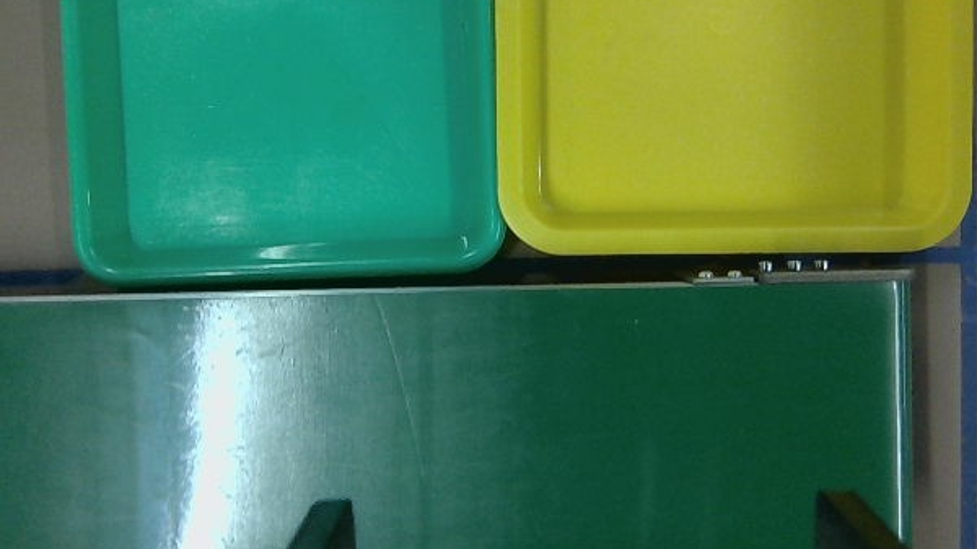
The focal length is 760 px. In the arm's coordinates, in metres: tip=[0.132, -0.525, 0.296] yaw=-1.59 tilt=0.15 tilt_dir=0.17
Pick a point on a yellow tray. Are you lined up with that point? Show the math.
Yellow tray: pixel (736, 28)
Spot straight below the gripper: (563, 370)
Gap right in the image: about 0.108 m
Gap up in the image: about 0.193 m
Image right, in the arm's axes = (cos(yaw), sin(yaw)) = (cos(-1.59), sin(-1.59)) = (-0.019, -1.000)
Image up, in the arm's axes = (-sin(yaw), cos(yaw)) = (1.000, -0.019)
Move = gap right * image right + gap up * image up = 0.108 * (-0.019, -1.000) + 0.193 * (1.000, -0.019) = (0.191, -0.112) m
Goal = tip + move = (0.132, -0.525) + (0.191, -0.112) = (0.323, -0.637) m
Length of the move = sqrt(0.191^2 + (-0.112)^2) = 0.221 m
Lined up (within 0.02 m)? 0.221 >= 0.02, so no
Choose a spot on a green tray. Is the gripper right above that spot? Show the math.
Green tray: pixel (277, 13)
Spot straight below the gripper: (563, 370)
Gap right in the image: about -0.166 m
Gap up in the image: about 0.210 m
Image right, in the arm's axes = (cos(yaw), sin(yaw)) = (cos(-1.59), sin(-1.59)) = (-0.019, -1.000)
Image up, in the arm's axes = (-sin(yaw), cos(yaw)) = (1.000, -0.019)
Move = gap right * image right + gap up * image up = -0.166 * (-0.019, -1.000) + 0.210 * (1.000, -0.019) = (0.213, 0.162) m
Goal = tip + move = (0.132, -0.525) + (0.213, 0.162) = (0.345, -0.363) m
Length of the move = sqrt(0.213^2 + 0.162^2) = 0.268 m
Lined up (within 0.02 m)? 0.268 >= 0.02, so no
